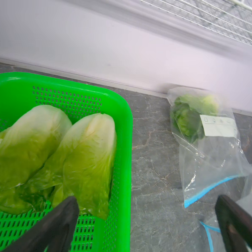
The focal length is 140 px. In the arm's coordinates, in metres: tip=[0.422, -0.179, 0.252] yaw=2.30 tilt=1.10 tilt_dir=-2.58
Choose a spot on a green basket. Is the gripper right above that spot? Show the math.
Green basket: pixel (126, 152)
Spot straight below the gripper: (109, 218)
Offset right in the image: about 0.011 m
Offset up in the image: about 0.093 m
Image right, in the arm's axes = (cos(yaw), sin(yaw)) = (cos(2.30), sin(2.30)) = (-0.666, 0.746)
Image up, in the arm's axes = (-sin(yaw), cos(yaw)) = (-0.746, -0.666)
Move = offset right * image right + offset up * image up = 0.011 * (-0.666, 0.746) + 0.093 * (-0.746, -0.666) = (-0.077, -0.054) m
New position = tip + move = (0.422, -0.179) + (-0.077, -0.054) = (0.345, -0.233) m
Distance to move = sqrt((-0.077)^2 + (-0.054)^2) = 0.094 m
Lined up (within 0.02 m)? 0.094 >= 0.02, so no
